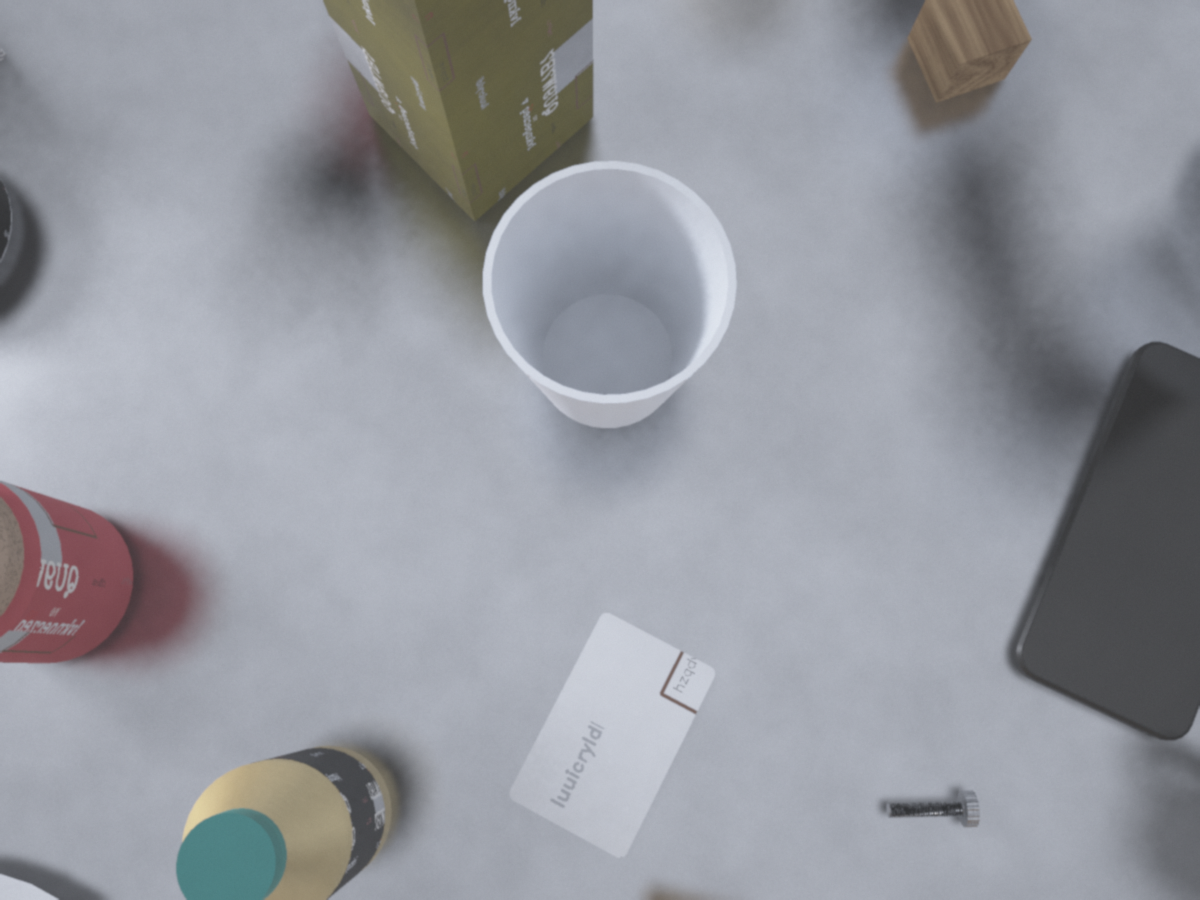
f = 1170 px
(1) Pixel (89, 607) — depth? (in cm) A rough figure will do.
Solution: 45 cm
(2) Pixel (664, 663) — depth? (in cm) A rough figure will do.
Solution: 49 cm
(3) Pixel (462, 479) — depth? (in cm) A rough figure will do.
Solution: 51 cm
